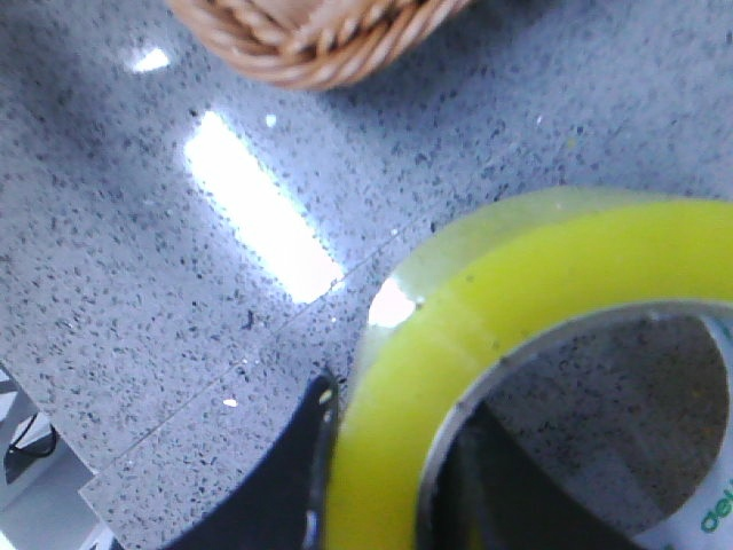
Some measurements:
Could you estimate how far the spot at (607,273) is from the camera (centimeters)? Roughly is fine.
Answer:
8 centimeters.
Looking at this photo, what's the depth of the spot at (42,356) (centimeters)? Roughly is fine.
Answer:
21 centimeters.
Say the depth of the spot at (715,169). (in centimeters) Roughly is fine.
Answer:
19 centimeters.
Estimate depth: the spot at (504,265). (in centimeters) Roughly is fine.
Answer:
8 centimeters.
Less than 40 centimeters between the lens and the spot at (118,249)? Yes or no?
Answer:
Yes.
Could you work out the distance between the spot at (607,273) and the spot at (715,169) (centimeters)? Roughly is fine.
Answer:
14 centimeters.
